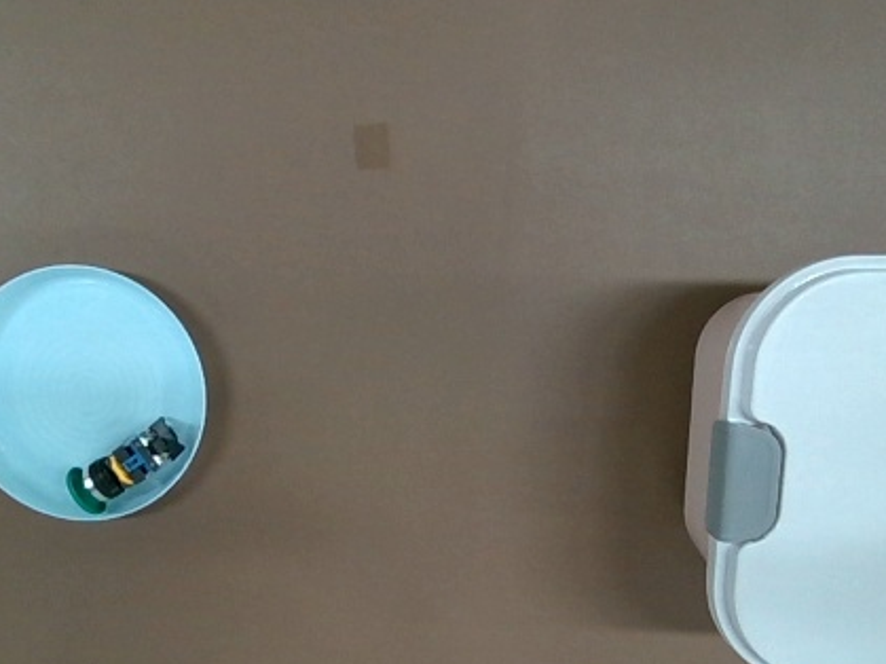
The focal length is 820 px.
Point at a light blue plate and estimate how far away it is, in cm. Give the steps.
Pixel: (77, 356)
Opposite edges: (78, 267), (78, 519)
Apparent size = 519 - 267 = 252 px
Real size ≈ 18.2 cm
Distance from the camera = focal length × real size / apparent size = 820 × 18.2 / 252 = 59.2 cm
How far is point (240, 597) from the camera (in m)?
0.621
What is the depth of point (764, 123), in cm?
55.0
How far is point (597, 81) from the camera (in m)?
0.551
